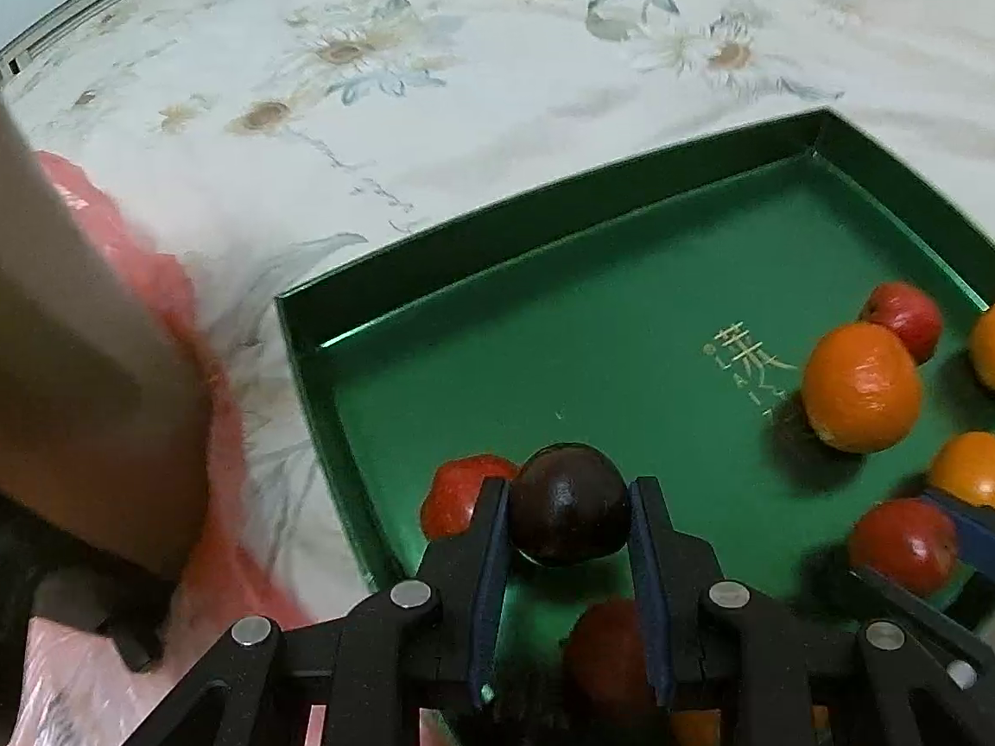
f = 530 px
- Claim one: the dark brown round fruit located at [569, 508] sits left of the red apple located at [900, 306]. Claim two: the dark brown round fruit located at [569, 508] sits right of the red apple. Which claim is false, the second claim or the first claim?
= the second claim
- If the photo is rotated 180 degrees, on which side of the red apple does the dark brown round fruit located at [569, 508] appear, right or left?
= right
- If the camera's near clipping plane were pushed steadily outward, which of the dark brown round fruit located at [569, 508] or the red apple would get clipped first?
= the dark brown round fruit
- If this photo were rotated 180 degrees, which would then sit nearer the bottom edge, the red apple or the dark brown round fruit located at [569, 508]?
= the red apple
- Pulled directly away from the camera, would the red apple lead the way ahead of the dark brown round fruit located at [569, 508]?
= yes
